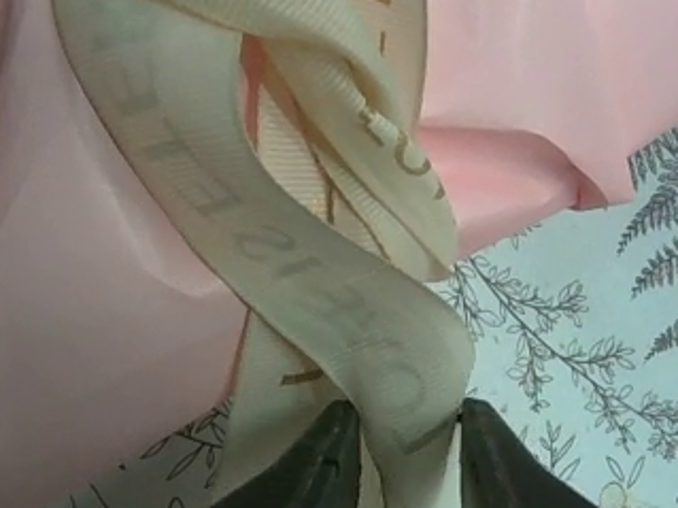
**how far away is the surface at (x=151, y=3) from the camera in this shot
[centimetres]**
I'd say 11.0 centimetres.

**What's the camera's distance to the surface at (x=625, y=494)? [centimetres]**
21.5 centimetres, roughly.

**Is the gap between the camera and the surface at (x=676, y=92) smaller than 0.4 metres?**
Yes

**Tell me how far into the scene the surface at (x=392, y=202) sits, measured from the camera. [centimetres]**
That's 13.0 centimetres.

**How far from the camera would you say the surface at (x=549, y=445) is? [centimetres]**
Its depth is about 20.6 centimetres.

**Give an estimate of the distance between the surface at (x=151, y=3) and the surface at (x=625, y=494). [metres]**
Close to 0.174 metres.

